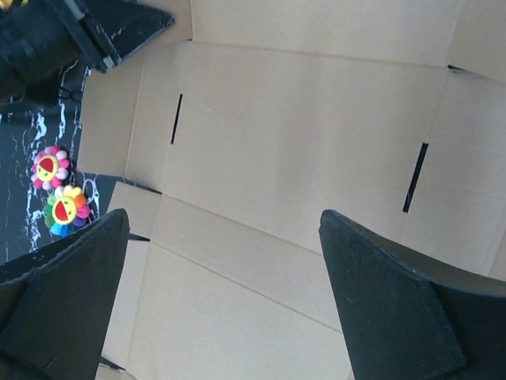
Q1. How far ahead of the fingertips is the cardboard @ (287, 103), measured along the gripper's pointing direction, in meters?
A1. About 0.190 meters along the axis.

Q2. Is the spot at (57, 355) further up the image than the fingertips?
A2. No.

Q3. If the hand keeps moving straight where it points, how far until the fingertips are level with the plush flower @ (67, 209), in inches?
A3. The plush flower @ (67, 209) is 7.4 inches ahead.

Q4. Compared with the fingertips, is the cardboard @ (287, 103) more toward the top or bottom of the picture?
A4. The cardboard @ (287, 103) is nearer the top of the picture than the fingertips.

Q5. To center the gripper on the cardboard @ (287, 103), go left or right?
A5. Confirmed: right.

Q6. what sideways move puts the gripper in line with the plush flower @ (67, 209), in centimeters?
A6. It's 21.9 centimeters left.

